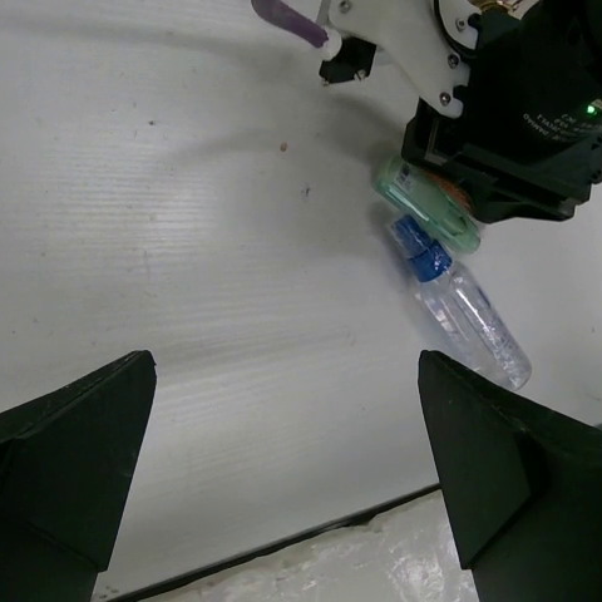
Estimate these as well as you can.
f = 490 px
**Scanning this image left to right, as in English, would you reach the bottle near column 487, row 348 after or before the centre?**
after

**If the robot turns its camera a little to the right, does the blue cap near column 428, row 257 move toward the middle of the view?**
yes

